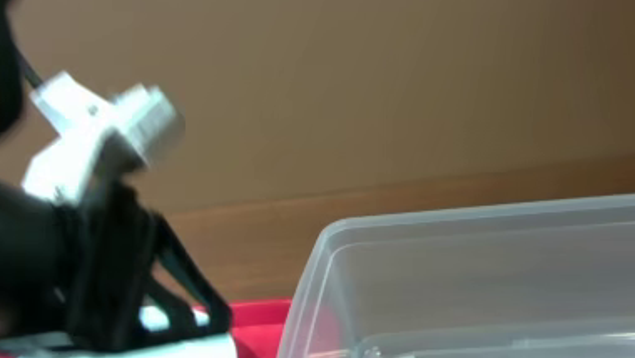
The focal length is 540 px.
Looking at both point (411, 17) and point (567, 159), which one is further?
point (567, 159)

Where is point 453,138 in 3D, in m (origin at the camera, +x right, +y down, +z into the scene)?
(0.149, -0.044, 0.588)

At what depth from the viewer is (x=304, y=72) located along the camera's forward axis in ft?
1.890

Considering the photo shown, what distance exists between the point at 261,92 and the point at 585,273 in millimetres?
381

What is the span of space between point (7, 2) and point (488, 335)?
1.049 ft

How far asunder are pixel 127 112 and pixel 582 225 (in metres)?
0.249

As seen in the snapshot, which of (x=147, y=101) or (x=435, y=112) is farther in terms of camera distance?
(x=435, y=112)

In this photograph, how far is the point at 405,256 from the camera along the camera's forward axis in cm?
32.9

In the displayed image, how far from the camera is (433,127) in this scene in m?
0.586

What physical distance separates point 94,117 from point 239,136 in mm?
364

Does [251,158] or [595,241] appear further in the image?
[251,158]

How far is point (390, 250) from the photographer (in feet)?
1.075

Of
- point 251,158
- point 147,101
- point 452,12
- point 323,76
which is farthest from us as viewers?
point 251,158

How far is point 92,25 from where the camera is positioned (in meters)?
0.576

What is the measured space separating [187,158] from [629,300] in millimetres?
468

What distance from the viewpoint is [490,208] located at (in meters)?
0.316

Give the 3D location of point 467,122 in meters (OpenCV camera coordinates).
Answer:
(0.162, -0.060, 0.581)

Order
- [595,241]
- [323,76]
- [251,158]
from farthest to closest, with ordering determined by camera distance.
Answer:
1. [251,158]
2. [323,76]
3. [595,241]

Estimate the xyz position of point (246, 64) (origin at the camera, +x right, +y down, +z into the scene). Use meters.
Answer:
(-0.073, -0.119, 0.578)

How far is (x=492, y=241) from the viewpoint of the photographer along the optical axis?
0.316m

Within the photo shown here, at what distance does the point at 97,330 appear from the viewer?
197 mm

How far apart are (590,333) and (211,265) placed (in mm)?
335

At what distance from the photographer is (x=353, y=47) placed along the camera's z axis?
56.1 cm
